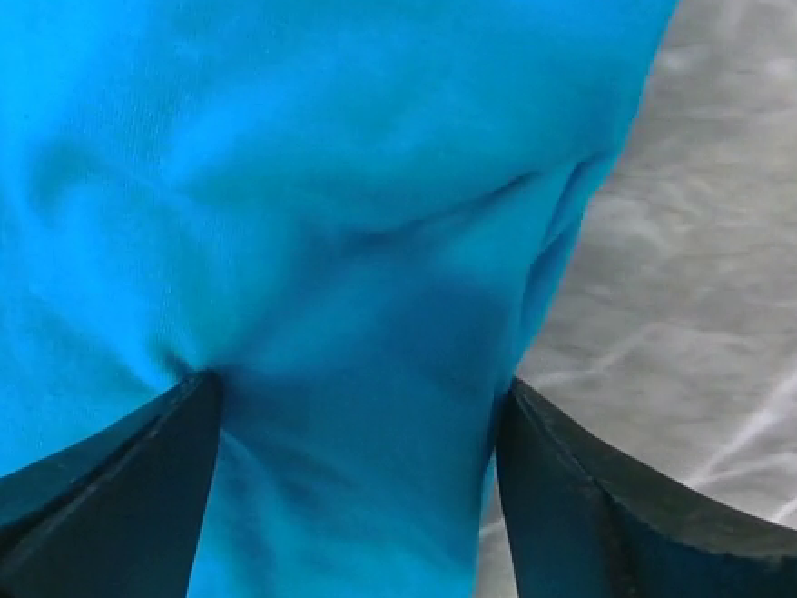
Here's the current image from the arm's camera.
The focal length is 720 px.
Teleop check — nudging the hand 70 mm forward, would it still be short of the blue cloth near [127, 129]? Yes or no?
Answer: No
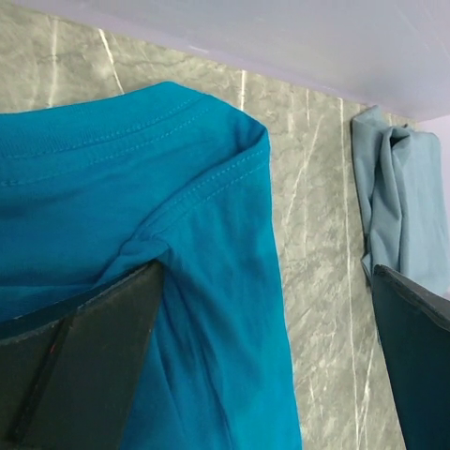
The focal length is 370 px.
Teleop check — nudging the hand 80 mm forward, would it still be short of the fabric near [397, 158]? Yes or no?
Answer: Yes
